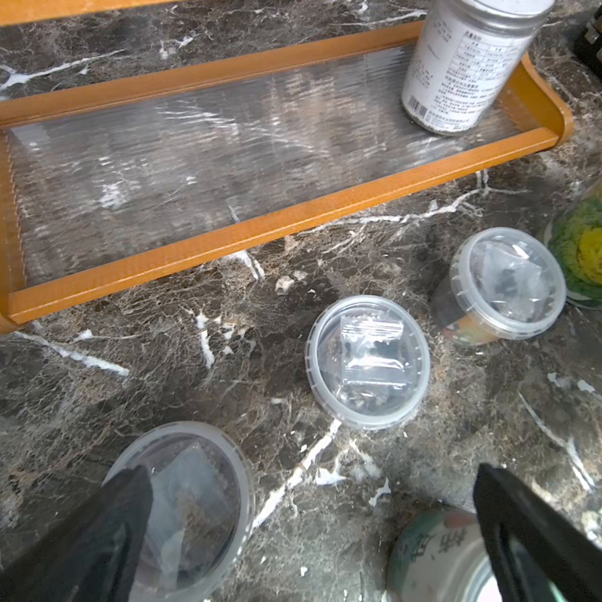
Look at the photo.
- What is the Euclidean distance from the gripper fingertips to the labelled can at (477, 36)? Roughly is fine.
- Around 28 centimetres, I'd say.
